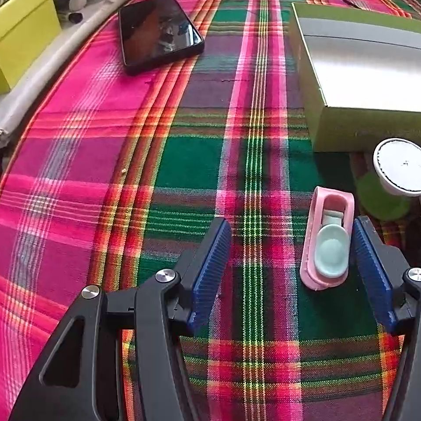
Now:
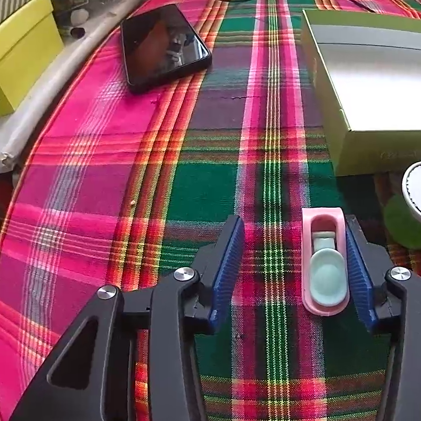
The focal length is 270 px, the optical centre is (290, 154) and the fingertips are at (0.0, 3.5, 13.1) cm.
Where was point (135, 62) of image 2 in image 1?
[132, 45]
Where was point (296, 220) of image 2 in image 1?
[275, 189]
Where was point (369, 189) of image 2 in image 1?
[344, 165]
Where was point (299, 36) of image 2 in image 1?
[287, 28]
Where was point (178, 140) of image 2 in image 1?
[169, 116]
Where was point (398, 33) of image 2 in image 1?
[384, 29]
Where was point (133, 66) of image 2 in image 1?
[130, 49]
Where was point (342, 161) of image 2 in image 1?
[319, 137]
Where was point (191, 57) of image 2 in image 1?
[184, 44]
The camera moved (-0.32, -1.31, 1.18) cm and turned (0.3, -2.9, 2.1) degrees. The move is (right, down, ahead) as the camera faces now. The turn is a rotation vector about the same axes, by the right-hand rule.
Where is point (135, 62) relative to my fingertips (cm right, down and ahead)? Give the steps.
Same point in image 1: (132, 45)
Lens distortion: too large to triangulate
Estimated depth ≈ 19.9 cm
Right of the camera ≈ -13.6 cm
Down from the camera ≈ -8.1 cm
From the fingertips = (right, down, depth) - fingertips = (-13.6, -8.1, 19.9) - (0.0, 3.5, 13.1) = (-13.6, -11.6, 6.8) cm
If I closed now, would that point be between the fingertips? no
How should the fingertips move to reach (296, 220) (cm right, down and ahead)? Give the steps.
Same point in image 1: (275, 189)
Lens distortion: too large to triangulate
Estimated depth ≈ 13.1 cm
Right of the camera = (x - centre x) · depth / focal length = (296 - 290) · 13.1 / 270 = 0.3 cm
Down from the camera = (y - centre y) · depth / focal length = (220 - 154) · 13.1 / 270 = 3.2 cm
From the fingertips = (right, down, depth) - fingertips = (0.3, 3.2, 13.1) - (0.0, 3.5, 13.1) = (0.3, -0.3, 0.0) cm
If I closed now, would that point be between the fingertips? yes
